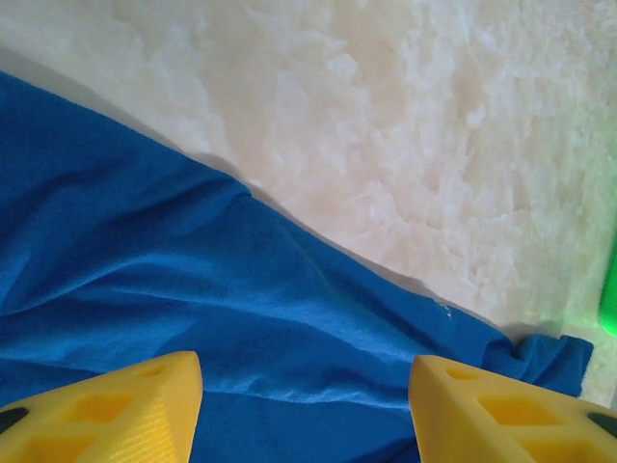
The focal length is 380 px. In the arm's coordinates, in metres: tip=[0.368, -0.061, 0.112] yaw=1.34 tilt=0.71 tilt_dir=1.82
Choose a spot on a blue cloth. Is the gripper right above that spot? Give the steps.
Blue cloth: pixel (140, 255)
Going straight down, the gripper lands at: (186, 294)
Offset right in the picture ≈ -0.017 m
Offset up in the picture ≈ 0.019 m
Picture right, in the arm's axes = (cos(yaw), sin(yaw)) = (cos(1.34), sin(1.34)) = (0.229, 0.973)
Picture up, in the arm's axes = (-sin(yaw), cos(yaw)) = (-0.973, 0.229)
Move = offset right * picture right + offset up * picture up = -0.017 * (0.229, 0.973) + 0.019 * (-0.973, 0.229) = (-0.022, -0.012) m
Target = tip + move = (0.368, -0.061) + (-0.022, -0.012) = (0.346, -0.073) m
Distance to move = sqrt((-0.022)^2 + (-0.012)^2) = 0.025 m
Lined up (within 0.02 m)? 0.025 >= 0.02, so no
